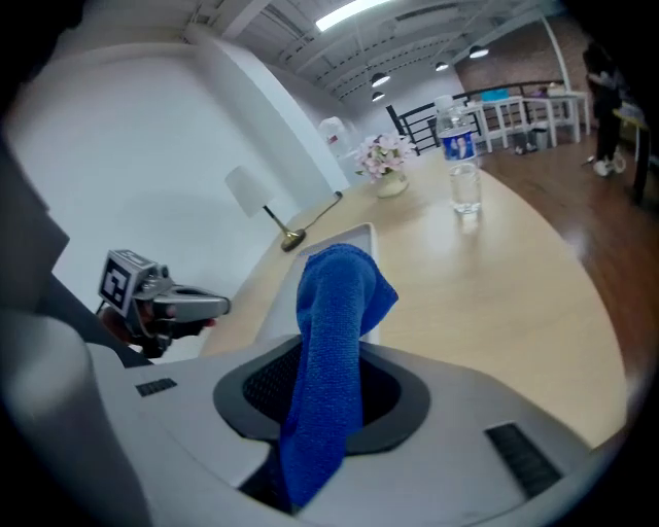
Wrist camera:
Prompt: what is distance of the cloth at (x=333, y=310) to the camera
Answer in centimetres.
Response: about 8.1 centimetres

Prompt: whether the tray at (x=272, y=310) is farther from the viewer than point (x=194, y=222)
True or false?
Response: false

Prompt: is point (x=351, y=170) nearer to camera compared to point (x=275, y=297)
True or false?
Response: false

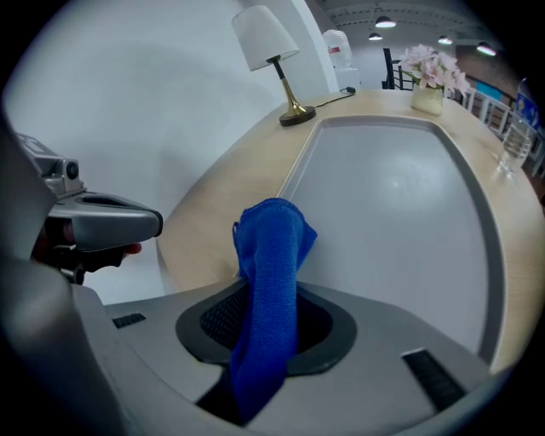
Prompt: what is distance of point (x=169, y=251) to the camera
Answer in centimetres.
Response: about 27.6 centimetres

Prompt: whether point (x=344, y=278) is farther from the viewer than the blue cloth at (x=271, y=282)
True or false?
Response: true

Prompt: is point (x=272, y=213) nearer to camera compared to point (x=222, y=295)
True or false?
Response: false

